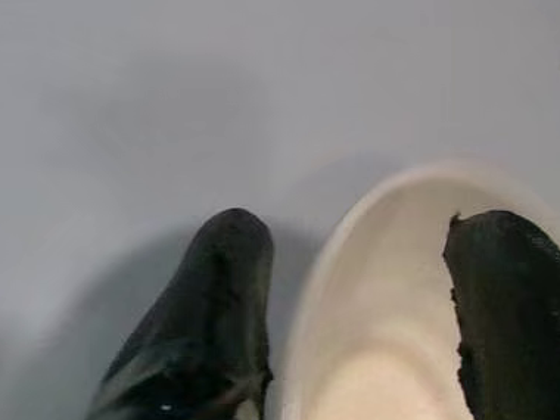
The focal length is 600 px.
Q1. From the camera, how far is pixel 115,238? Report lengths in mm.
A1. 162 mm.

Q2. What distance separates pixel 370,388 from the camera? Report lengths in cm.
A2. 18 cm.

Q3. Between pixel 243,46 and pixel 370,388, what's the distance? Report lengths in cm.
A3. 12 cm.

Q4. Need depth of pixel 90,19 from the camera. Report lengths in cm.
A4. 18 cm.

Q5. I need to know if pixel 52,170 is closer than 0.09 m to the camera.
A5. No.

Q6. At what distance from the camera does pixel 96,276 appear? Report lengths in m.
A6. 0.16 m.

